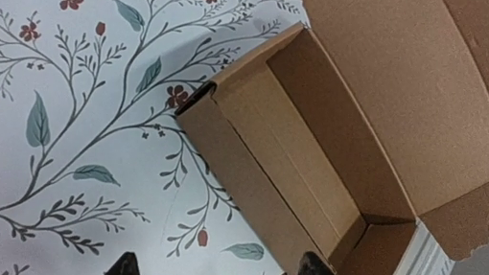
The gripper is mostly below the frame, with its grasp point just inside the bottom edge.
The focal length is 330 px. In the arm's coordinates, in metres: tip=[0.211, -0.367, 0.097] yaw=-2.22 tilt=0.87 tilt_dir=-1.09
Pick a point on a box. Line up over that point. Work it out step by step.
Box: pixel (373, 120)
Where the gripper would land: (143, 240)
Gap right in the picture ≈ 0.142 m
Gap up in the picture ≈ 0.078 m
Picture right, in the arm's axes = (cos(yaw), sin(yaw)) = (cos(-2.22), sin(-2.22)) = (-0.605, -0.797)
Picture up, in the arm's axes = (-sin(yaw), cos(yaw)) = (0.797, -0.605)
Move = gap right × picture right + gap up × picture up = 0.142 × (-0.605, -0.797) + 0.078 × (0.797, -0.605) = (-0.024, -0.160) m
Goal = tip + move = (0.211, -0.367) + (-0.024, -0.160) = (0.187, -0.527) m
Length of the move = √((-0.024)² + (-0.160)²) = 0.162 m
Lined up before moving (within 0.02 m)? 0.162 ≥ 0.02, so no
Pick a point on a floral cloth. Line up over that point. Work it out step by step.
Floral cloth: pixel (80, 1)
Where the gripper would land: (143, 240)
Gap right in the picture ≈ -0.056 m
Gap up in the picture ≈ 0.145 m
Picture right, in the arm's axes = (cos(yaw), sin(yaw)) = (cos(-2.22), sin(-2.22)) = (-0.605, -0.797)
Picture up, in the arm's axes = (-sin(yaw), cos(yaw)) = (0.797, -0.605)
Move = gap right × picture right + gap up × picture up = -0.056 × (-0.605, -0.797) + 0.145 × (0.797, -0.605) = (0.149, -0.043) m
Goal = tip + move = (0.211, -0.367) + (0.149, -0.043) = (0.360, -0.410) m
Length of the move = √(0.149² + (-0.043)²) = 0.155 m
Lined up before moving (within 0.02 m)? 0.155 ≥ 0.02, so no
